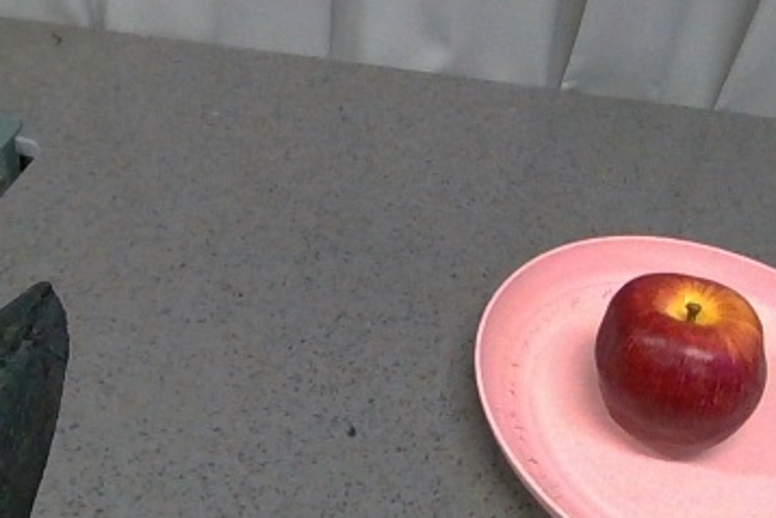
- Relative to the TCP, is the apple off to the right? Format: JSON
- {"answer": true}
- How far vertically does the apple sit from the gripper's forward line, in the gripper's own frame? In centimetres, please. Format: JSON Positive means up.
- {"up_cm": -20.2}
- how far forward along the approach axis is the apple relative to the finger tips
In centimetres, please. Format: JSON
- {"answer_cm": 21.2}
